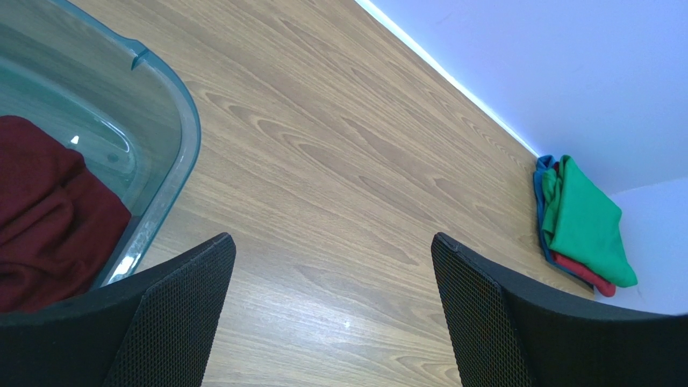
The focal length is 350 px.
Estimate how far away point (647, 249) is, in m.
0.797
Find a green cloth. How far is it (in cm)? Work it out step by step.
Pixel: (581, 213)
Endpoints: (542, 184), (637, 283)
Size in the image = √((637 − 542)² + (283 − 184)²) = 137 px
Actual size ≈ 29.9 cm
Distance = focal length × actual size / size in the image = 350 × 29.9 / 137 = 76.4 cm
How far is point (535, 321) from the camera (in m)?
0.069
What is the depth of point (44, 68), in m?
0.293
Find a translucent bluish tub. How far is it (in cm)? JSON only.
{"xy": [87, 84], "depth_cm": 30.1}
